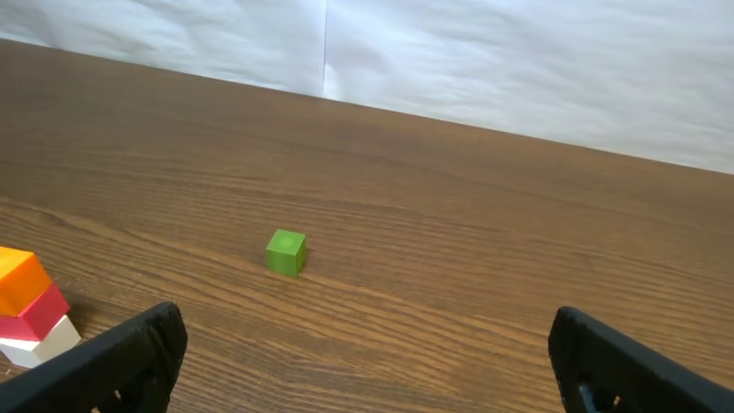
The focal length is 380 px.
Taking x as the pixel column, increasing rightward, which object would argmax over x return: the green cube @ <287, 247> or the orange cube @ <26, 281>? -> the green cube
Would the orange cube @ <26, 281> need a longer hook than the green cube @ <287, 247> to pull it in to the camera? -> no
For someone behind the camera facing the same way, is the orange cube @ <26, 281> on their right-hand side? -> no
With view-space z negative in front of the camera, would the green cube @ <287, 247> or the orange cube @ <26, 281> have a z of smaller magnitude? Answer the orange cube @ <26, 281> or the green cube @ <287, 247>. -> the orange cube
If grasping right here misses the green cube @ <287, 247>, was the gripper too far to the right or left in the camera view? -> right
